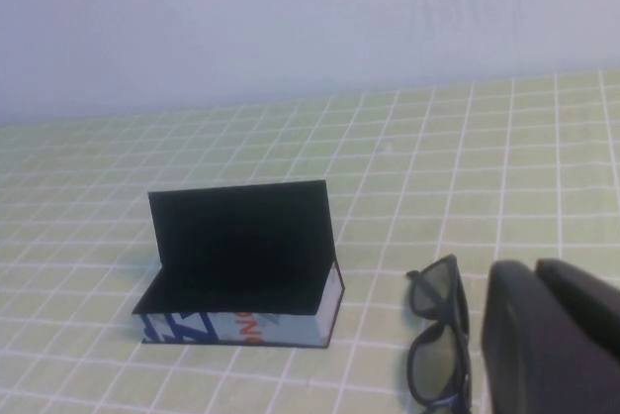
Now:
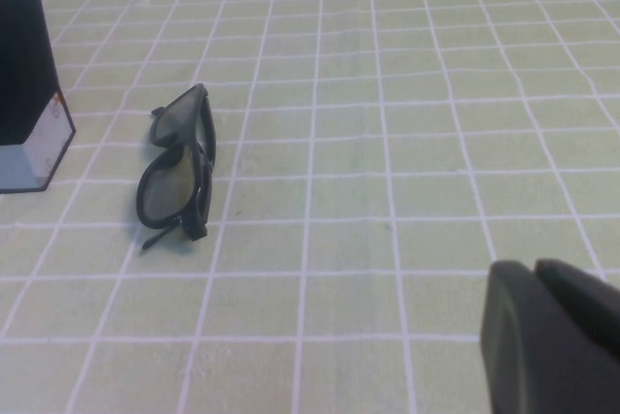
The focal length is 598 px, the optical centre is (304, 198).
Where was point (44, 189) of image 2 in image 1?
[327, 347]
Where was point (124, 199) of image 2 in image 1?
[392, 365]
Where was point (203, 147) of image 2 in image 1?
[459, 323]
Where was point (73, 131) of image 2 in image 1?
[343, 288]
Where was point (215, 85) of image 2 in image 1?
[460, 246]
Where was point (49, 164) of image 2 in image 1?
[329, 324]
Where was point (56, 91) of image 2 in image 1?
[334, 261]
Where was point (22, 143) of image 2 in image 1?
[314, 314]
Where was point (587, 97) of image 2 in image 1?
out of view
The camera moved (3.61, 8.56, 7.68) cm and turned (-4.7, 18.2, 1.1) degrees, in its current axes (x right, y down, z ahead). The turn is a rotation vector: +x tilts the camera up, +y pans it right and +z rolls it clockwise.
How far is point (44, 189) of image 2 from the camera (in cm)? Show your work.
Match in image 1: (327, 347)
Lens distortion: small
Without the rotation = (327, 347) rotated by (4.7, -18.2, -1.1) degrees = (136, 302)
Shift in y = 302 - 189 = 113 px
Pixels from centre = 302 - 198 = 104 px
Depth = (focal length * move down - pixels from centre * move ahead) / shift = (598 * 8.56 - 104 * 7.68) / 113 = (5118.88 - 798.72) / 113 = 4320.16 / 113 = 38.2 cm
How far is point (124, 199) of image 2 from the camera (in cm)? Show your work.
Match in image 1: (392, 365)
Lens distortion: small
Without the rotation = (392, 365) rotated by (4.7, -18.2, -1.1) degrees = (203, 313)
Shift in y = 313 - 199 = 114 px
Pixels from centre = 313 - 198 = 115 px
Depth = (focal length * move down - pixels from centre * move ahead) / shift = (598 * 8.56 - 115 * 7.68) / 114 = (5118.88 - 883.2) / 114 = 4235.68 / 114 = 37.2 cm
